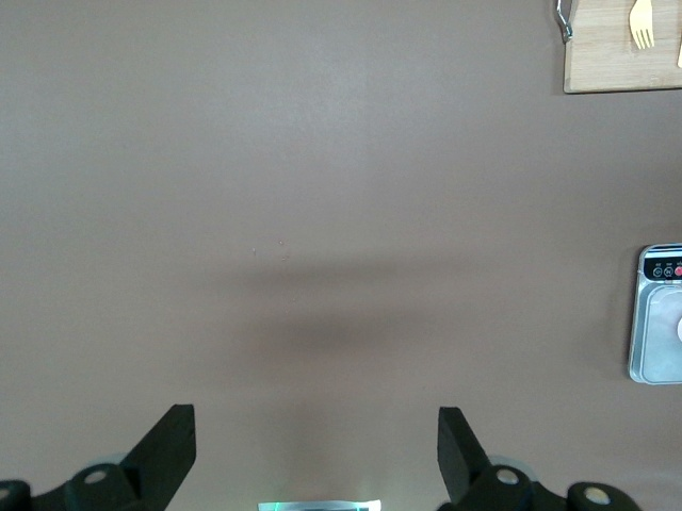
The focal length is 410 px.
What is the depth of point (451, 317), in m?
0.58
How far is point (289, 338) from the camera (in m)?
0.59
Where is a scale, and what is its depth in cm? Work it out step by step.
Location: (656, 322)
Edge pixels: (655, 245), (655, 383)
Size in the image = 383 - 245 = 138 px
True size ≈ 19.5 cm
Distance from the camera = focal length * true size / size in the image = 410 * 19.5 / 138 = 57.9 cm
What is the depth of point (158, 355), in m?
0.59
